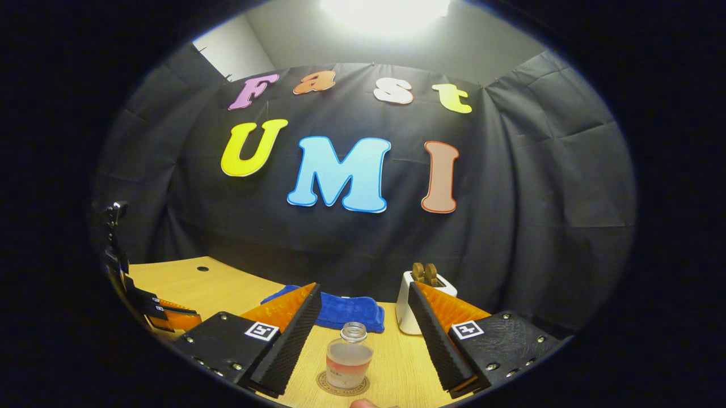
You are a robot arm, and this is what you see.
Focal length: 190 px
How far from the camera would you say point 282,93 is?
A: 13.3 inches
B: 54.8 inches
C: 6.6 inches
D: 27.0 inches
D
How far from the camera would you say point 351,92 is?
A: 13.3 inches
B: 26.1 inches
B
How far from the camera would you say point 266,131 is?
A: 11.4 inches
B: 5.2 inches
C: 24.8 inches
C
